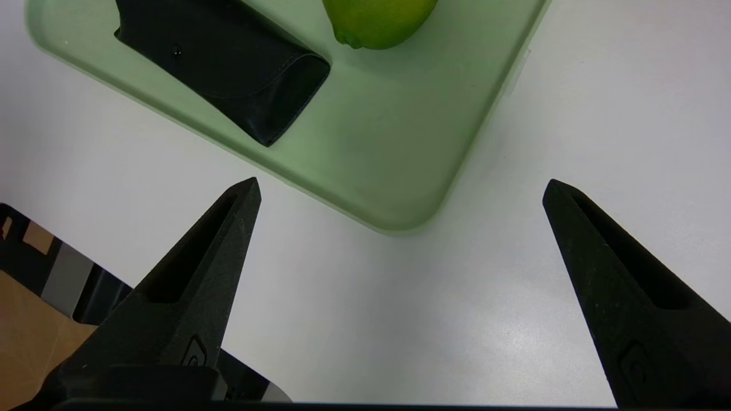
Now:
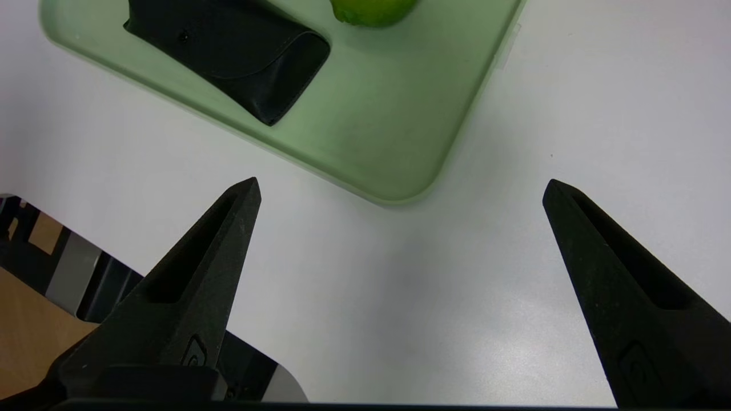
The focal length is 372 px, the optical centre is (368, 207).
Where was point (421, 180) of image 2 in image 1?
[422, 209]
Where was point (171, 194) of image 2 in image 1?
[165, 211]
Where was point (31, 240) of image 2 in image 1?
[25, 239]
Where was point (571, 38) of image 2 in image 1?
[585, 67]
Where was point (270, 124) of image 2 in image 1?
[268, 145]
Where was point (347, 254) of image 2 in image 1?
[345, 281]
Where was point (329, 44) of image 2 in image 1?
[329, 63]
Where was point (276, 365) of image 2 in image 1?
[268, 383]
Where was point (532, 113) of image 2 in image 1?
[540, 144]
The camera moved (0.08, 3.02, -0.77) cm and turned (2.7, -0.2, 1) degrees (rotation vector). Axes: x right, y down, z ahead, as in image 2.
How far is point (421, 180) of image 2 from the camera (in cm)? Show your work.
In image 1: (422, 209)
Lens distortion: small
Corrected for the turn = (422, 209) rotated by (-2.7, 0.2, -1) degrees = (424, 226)
Parallax in y = 226 - 180 = 46 px
Pixels from centre = 226 - 207 = 19 px
Depth = (focal length * move down - pixels from centre * move ahead) / parallax = (372 * 3.02 - 19 * (-0.77)) / 46 = (1123.44 - (-14.63)) / 46 = 1138.07 / 46 = 24.7 cm
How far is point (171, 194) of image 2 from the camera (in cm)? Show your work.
In image 1: (165, 211)
Lens distortion: small
Corrected for the turn = (165, 211) rotated by (-2.7, 0.2, -1) degrees = (167, 232)
Parallax in y = 232 - 194 = 38 px
Pixels from centre = 232 - 207 = 25 px
Depth = (focal length * move down - pixels from centre * move ahead) / parallax = (372 * 3.02 - 25 * (-0.77)) / 38 = (1123.44 - (-19.25)) / 38 = 1142.69 / 38 = 30.1 cm
